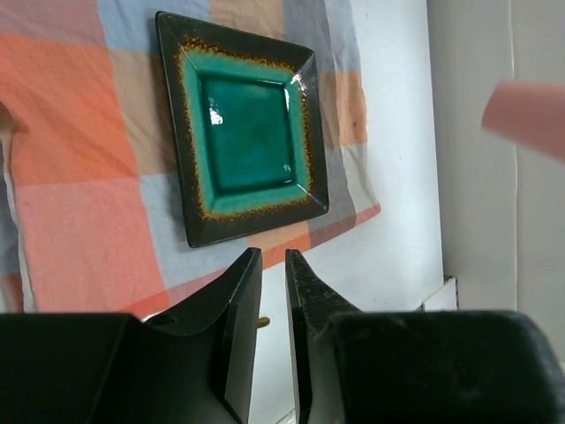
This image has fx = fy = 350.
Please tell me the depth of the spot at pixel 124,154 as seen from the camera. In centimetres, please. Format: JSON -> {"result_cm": 28.0}
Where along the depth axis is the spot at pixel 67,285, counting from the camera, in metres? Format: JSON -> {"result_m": 0.252}
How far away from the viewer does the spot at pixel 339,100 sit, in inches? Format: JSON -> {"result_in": 19.1}
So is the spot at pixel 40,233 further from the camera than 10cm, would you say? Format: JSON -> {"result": true}
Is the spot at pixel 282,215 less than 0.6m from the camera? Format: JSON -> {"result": true}
